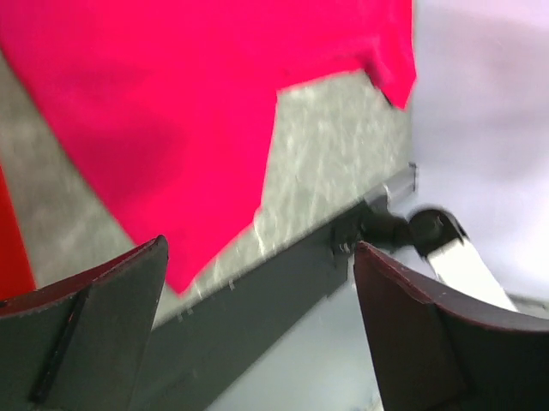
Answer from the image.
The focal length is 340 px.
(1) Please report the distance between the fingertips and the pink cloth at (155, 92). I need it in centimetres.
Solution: 15.8
